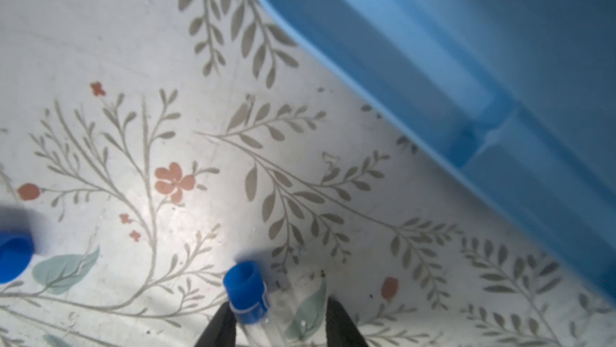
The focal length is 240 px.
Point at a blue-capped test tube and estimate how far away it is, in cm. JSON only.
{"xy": [247, 295], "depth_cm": 8.3}
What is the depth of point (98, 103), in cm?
7.2
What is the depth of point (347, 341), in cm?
7.0
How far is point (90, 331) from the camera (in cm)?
10.3
